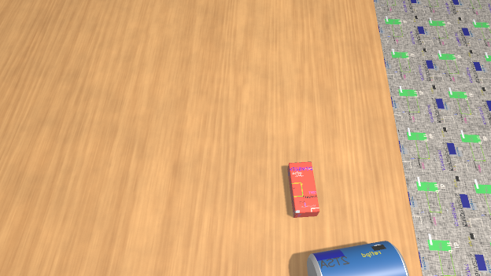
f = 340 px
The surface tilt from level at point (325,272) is 13 deg.
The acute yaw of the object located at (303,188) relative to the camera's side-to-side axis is 86 deg.
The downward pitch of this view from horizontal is 61 deg.
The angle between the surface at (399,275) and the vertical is 73 deg.
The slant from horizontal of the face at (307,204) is 0 deg.
